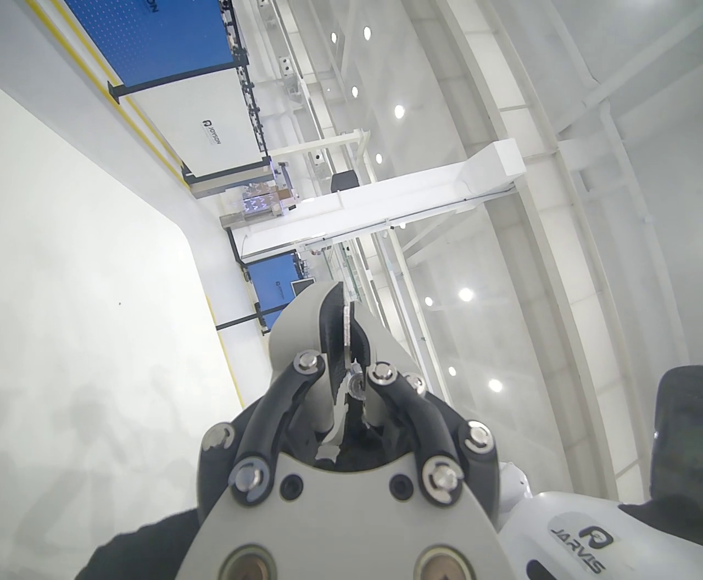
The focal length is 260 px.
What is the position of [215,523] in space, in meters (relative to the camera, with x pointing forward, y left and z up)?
(0.052, 0.028, -0.046)

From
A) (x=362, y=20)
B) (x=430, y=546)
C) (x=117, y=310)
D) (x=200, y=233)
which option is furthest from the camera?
(x=362, y=20)

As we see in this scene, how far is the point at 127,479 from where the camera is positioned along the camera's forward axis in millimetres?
257

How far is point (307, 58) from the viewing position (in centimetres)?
533.6

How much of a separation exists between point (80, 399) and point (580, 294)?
16.817ft

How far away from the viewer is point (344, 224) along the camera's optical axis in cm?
466.1

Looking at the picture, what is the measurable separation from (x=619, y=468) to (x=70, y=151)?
20.906 feet

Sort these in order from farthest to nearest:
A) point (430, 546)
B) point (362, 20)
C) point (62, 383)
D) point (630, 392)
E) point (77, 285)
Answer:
point (362, 20) → point (630, 392) → point (77, 285) → point (62, 383) → point (430, 546)

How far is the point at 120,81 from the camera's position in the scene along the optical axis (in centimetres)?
200.7

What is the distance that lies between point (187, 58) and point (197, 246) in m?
1.76

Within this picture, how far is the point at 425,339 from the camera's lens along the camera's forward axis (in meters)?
5.84

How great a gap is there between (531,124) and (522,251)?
1.95 m

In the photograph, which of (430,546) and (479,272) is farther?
(479,272)

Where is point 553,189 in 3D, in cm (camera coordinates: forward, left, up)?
(380.7, -310.3, 172.2)

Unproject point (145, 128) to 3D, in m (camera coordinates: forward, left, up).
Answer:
(2.416, 1.993, 1.714)

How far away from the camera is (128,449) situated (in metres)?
0.28

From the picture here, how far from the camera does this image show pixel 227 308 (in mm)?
3457

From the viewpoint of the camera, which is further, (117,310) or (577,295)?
(577,295)

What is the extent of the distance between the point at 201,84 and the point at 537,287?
17.072 ft

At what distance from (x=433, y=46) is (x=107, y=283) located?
615.9cm

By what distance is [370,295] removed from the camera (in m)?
6.58

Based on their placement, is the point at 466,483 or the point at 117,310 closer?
the point at 466,483

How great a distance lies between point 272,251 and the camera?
466.2 centimetres
